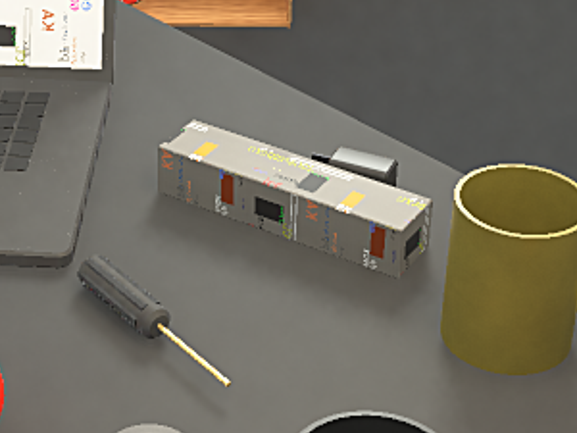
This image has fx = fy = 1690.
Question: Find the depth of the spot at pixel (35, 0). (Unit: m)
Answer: In camera coordinates, the spot at pixel (35, 0) has a depth of 1.275 metres.

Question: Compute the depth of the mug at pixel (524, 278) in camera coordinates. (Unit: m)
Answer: The mug at pixel (524, 278) has a depth from the camera of 0.986 metres.

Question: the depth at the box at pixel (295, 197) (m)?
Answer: The picture puts the box at pixel (295, 197) at a depth of 1.115 metres.

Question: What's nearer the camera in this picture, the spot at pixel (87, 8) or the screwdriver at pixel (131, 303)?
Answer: Of the screwdriver at pixel (131, 303) and the spot at pixel (87, 8), the one nearer the lens is the screwdriver at pixel (131, 303).

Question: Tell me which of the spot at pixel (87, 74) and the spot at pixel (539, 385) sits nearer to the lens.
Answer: Of the spot at pixel (87, 74) and the spot at pixel (539, 385), the lower depth value goes to the spot at pixel (539, 385).

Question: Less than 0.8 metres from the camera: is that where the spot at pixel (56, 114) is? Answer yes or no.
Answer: No

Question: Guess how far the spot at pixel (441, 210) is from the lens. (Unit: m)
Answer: The camera depth at the spot at pixel (441, 210) is 1.173 metres.

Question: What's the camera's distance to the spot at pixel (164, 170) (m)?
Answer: The range from the camera to the spot at pixel (164, 170) is 1.165 metres.

